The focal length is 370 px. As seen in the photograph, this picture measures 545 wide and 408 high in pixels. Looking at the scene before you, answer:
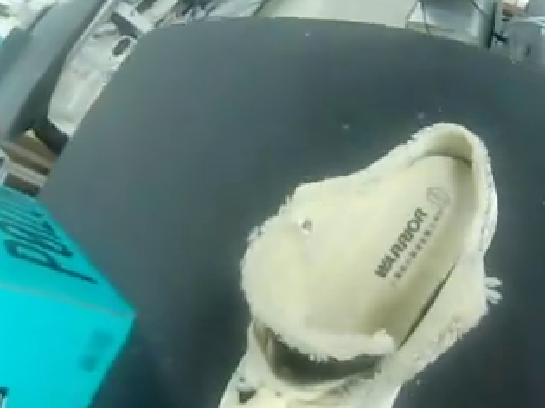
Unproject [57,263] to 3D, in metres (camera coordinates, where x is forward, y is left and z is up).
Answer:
(0.314, 0.211, -0.054)

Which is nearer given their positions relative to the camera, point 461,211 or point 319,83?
point 461,211

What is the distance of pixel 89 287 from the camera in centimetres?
31.1

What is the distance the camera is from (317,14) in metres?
1.60

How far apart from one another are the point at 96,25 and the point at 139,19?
177 mm

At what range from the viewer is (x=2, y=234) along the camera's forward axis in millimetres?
285

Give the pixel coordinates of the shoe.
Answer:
(372, 294)

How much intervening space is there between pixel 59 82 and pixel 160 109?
81.6cm

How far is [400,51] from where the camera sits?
32.0 centimetres

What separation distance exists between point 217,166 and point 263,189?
0.07m

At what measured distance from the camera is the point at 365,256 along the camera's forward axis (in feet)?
0.67

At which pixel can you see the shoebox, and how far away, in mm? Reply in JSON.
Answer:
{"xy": [9, 329], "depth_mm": 215}

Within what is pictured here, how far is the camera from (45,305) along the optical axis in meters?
0.24

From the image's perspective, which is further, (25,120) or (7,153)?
(7,153)

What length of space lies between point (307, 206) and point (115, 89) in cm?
52.3

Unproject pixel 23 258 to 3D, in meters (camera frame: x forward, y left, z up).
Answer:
(0.265, 0.217, -0.040)

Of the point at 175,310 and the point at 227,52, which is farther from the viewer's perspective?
the point at 227,52

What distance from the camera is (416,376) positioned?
0.656ft

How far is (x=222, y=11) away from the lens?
1834mm
